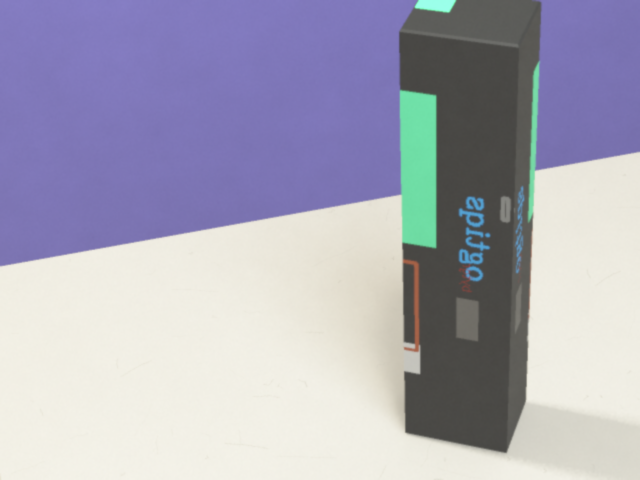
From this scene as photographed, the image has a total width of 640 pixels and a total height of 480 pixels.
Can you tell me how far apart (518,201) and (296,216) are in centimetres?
22.4

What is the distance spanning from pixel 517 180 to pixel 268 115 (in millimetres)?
543

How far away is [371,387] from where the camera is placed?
0.751 m

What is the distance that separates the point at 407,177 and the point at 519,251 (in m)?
0.054

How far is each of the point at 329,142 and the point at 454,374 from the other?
511 millimetres

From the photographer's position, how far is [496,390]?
27.41 inches

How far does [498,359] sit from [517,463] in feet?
0.166

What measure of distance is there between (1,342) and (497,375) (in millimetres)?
232

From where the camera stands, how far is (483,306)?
2.211 feet

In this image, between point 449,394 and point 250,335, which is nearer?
point 449,394

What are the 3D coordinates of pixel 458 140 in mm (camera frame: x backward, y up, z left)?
(-633, 36, -50)

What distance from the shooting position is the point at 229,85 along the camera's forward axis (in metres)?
1.148

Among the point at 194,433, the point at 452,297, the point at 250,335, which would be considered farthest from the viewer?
the point at 250,335

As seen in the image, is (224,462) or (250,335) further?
(250,335)

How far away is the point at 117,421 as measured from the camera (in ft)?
2.429

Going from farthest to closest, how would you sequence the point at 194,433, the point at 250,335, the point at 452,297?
the point at 250,335 → the point at 194,433 → the point at 452,297

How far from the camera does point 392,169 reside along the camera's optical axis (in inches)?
47.99

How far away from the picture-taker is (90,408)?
0.748 metres

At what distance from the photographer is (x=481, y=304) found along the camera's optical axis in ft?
2.210

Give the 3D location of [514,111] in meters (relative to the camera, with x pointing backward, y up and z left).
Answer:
(-0.618, 0.045, -0.068)

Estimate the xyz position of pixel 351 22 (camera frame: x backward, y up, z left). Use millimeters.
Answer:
(-1144, 141, -20)

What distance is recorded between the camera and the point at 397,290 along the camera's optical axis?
0.805 meters
